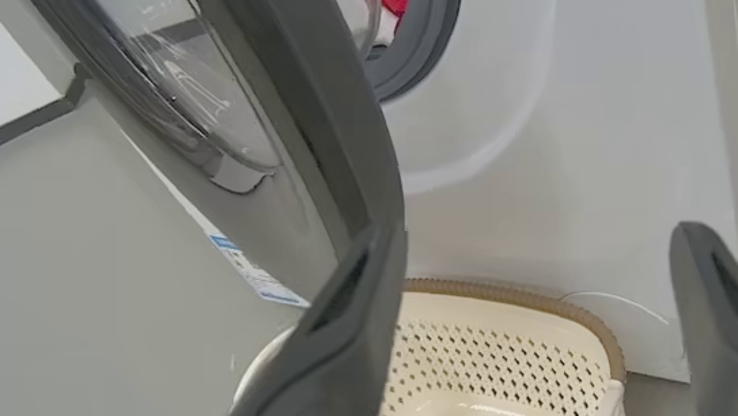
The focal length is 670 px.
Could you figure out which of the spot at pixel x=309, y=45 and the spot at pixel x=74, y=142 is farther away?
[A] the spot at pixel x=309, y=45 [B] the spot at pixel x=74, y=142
B
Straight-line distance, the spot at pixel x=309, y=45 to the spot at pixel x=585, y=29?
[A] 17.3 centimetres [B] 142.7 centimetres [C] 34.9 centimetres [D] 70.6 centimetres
A
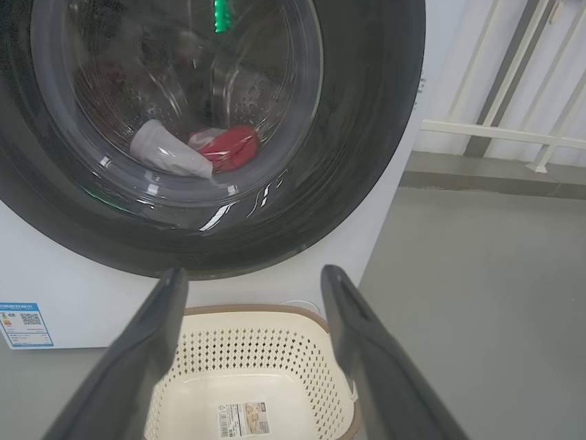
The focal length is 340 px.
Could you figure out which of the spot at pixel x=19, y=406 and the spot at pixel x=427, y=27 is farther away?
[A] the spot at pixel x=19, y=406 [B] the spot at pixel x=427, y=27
A
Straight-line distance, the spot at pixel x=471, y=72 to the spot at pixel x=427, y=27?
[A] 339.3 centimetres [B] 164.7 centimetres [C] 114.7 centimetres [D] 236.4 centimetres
C
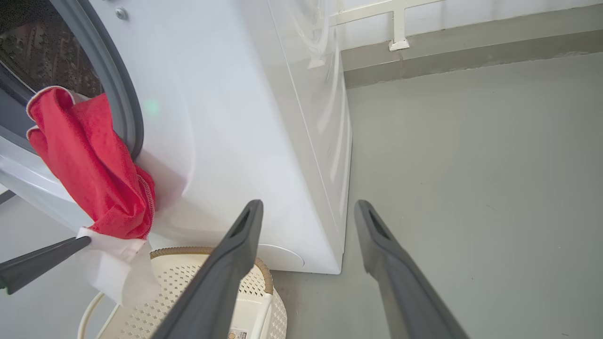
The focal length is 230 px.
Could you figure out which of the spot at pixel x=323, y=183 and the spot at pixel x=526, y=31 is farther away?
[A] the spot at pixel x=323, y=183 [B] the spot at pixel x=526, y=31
B
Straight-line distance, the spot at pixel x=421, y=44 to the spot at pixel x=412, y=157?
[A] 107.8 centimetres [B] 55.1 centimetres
B
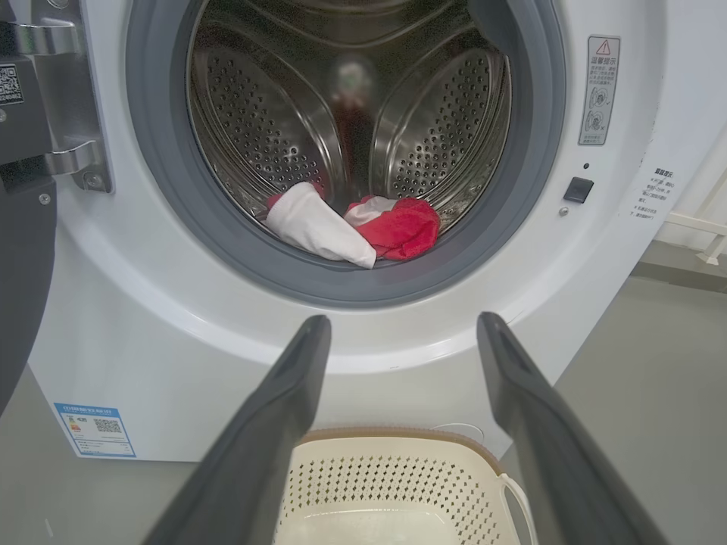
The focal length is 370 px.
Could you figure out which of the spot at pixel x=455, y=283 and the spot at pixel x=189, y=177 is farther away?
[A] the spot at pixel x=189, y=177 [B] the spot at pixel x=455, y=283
B
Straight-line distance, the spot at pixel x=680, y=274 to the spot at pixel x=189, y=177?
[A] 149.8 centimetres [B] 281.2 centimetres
A
